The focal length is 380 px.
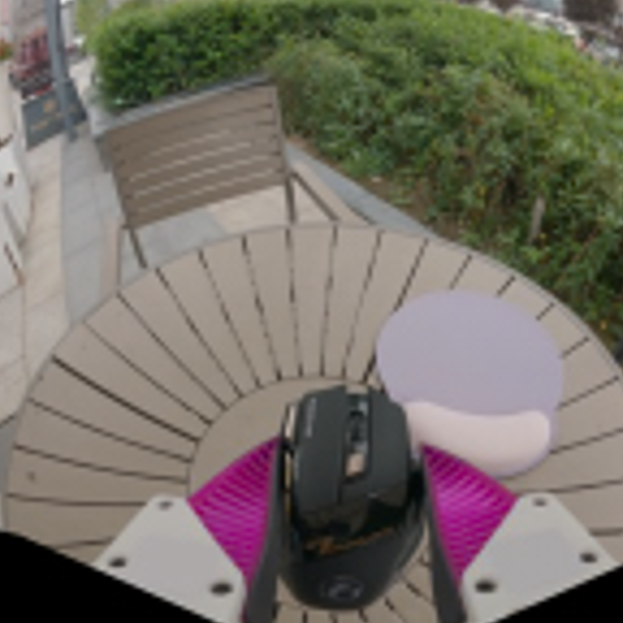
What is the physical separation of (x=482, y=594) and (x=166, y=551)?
7.7cm

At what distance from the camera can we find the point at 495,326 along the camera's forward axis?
43.8 centimetres

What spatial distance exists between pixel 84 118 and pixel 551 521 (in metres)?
5.542

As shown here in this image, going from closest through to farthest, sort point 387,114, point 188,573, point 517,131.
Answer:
point 188,573 → point 517,131 → point 387,114

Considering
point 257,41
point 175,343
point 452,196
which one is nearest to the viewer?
point 175,343

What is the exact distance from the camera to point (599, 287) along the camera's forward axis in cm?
123.0

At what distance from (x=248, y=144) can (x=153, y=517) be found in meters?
1.006

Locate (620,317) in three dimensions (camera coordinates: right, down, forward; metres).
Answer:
(1.253, 0.036, 1.165)

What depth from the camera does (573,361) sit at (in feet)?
1.286

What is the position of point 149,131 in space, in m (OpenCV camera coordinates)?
(-0.441, -0.463, 0.850)

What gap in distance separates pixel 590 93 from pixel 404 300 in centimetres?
216.0

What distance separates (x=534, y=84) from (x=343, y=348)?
2.075 meters

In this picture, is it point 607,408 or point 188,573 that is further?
point 607,408

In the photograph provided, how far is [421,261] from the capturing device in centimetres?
53.2

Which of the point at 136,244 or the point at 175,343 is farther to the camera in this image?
the point at 136,244

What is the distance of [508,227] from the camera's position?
5.211 ft

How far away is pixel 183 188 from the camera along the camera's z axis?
3.082 ft

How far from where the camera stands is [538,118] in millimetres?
1384

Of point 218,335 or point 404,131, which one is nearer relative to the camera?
point 218,335

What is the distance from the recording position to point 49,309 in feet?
5.230

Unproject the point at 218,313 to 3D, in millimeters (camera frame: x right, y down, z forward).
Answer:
(-122, 3, 485)

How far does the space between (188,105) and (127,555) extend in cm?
103.6

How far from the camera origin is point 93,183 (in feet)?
8.159
